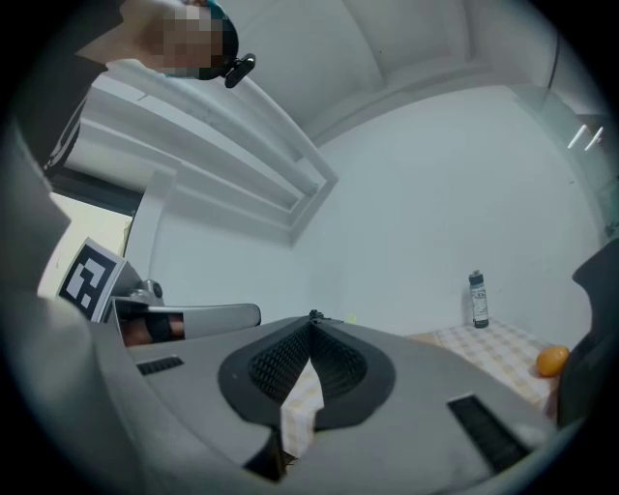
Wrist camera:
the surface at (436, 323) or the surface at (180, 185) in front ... The surface at (436, 323)
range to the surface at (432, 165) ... 701 mm
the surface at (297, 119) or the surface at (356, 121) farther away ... The surface at (297, 119)
